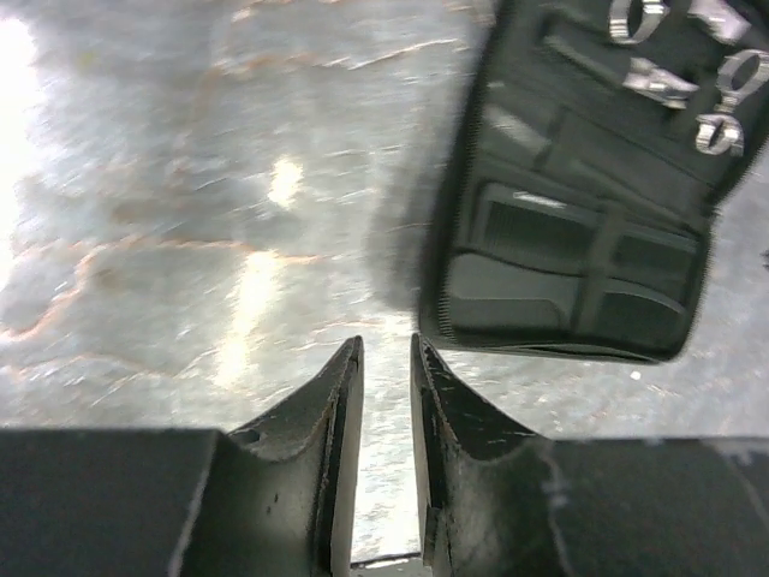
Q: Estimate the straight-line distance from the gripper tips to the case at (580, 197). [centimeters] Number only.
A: 15.7
